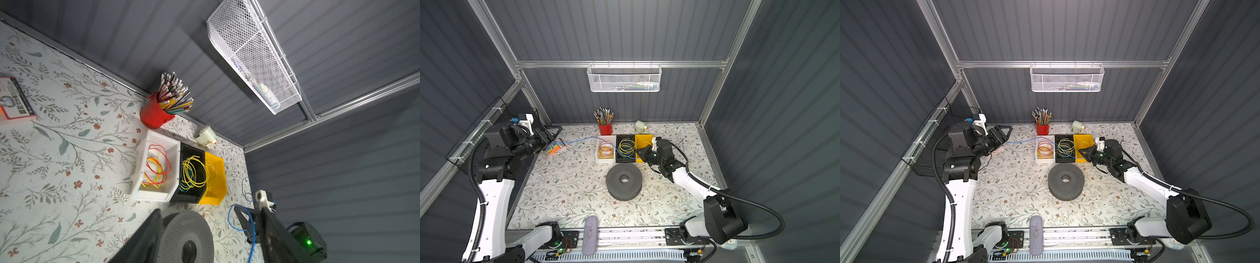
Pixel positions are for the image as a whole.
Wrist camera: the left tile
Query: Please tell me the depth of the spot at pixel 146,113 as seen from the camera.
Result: 511 mm
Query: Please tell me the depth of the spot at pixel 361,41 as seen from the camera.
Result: 496 mm
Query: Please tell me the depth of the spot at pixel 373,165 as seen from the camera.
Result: 636 mm
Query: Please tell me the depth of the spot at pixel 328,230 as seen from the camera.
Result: 665 mm
